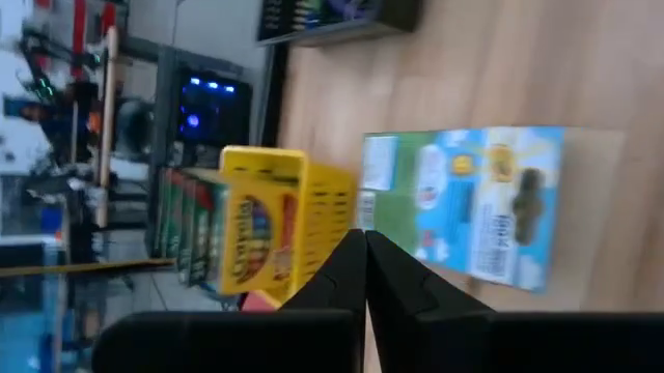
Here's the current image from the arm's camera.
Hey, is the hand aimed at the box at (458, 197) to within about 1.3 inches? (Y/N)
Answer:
N
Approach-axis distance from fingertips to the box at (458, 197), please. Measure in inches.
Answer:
2.3 inches
